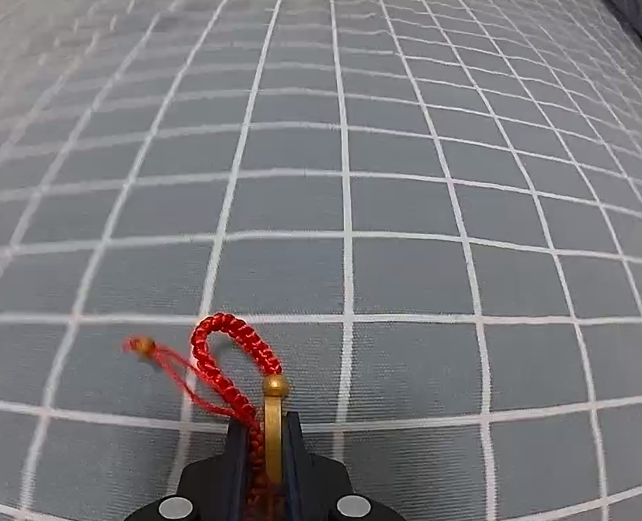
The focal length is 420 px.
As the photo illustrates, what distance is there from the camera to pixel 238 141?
0.647 feet

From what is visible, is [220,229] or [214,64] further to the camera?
[214,64]

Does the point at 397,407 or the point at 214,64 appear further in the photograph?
the point at 214,64

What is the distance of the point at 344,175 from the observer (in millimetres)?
187

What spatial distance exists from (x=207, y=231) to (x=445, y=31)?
0.993 feet

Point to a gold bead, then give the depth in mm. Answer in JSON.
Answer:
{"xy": [274, 385], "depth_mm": 116}

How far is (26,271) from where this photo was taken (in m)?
0.143

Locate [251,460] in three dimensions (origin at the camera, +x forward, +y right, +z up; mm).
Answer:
(103, -18, -54)

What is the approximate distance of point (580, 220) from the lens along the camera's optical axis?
18.9cm

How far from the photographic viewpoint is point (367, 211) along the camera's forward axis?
173mm

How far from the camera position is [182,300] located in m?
0.140

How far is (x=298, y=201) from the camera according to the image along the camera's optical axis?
174 mm

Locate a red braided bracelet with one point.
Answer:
(227, 353)

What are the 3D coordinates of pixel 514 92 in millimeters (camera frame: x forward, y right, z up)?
(269, 145, 128)

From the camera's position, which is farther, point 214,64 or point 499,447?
point 214,64

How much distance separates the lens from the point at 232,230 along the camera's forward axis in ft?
0.530

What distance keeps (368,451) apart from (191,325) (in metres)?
0.071

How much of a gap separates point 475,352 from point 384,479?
55 mm

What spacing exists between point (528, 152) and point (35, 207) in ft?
0.869
